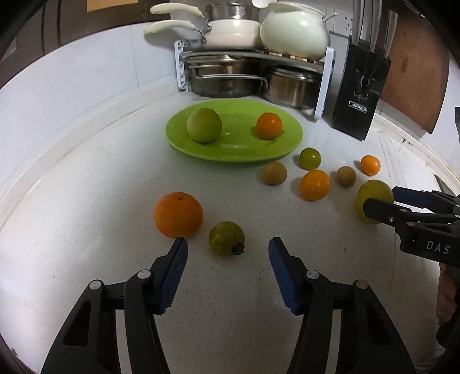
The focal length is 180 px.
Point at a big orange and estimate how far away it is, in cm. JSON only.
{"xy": [178, 214], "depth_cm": 13.3}
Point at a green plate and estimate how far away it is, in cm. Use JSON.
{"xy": [238, 151], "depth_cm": 22.4}
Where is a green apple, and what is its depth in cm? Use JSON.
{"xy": [204, 125], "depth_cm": 21.7}
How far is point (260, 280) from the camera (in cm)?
12.8
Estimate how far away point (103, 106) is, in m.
0.303
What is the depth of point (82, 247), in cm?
13.8
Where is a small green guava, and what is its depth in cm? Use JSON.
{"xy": [226, 238], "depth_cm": 13.0}
